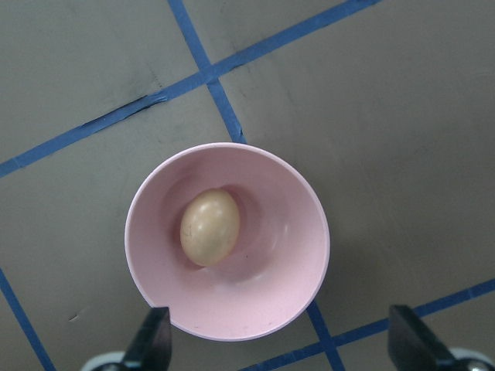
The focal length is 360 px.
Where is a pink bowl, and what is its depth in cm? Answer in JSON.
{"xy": [243, 297], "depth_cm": 26.9}
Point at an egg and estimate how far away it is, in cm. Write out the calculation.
Location: (210, 223)
Edge pixels: (209, 189), (209, 265)
Span in pixels = 265 − 189 = 76 px
True span ≈ 5.5 cm
Distance = focal length × true span ÷ span in pixels = 360 × 5.5 ÷ 76 = 26.1 cm
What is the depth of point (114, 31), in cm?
27.4
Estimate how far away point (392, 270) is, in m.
0.286
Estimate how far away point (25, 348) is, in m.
0.317
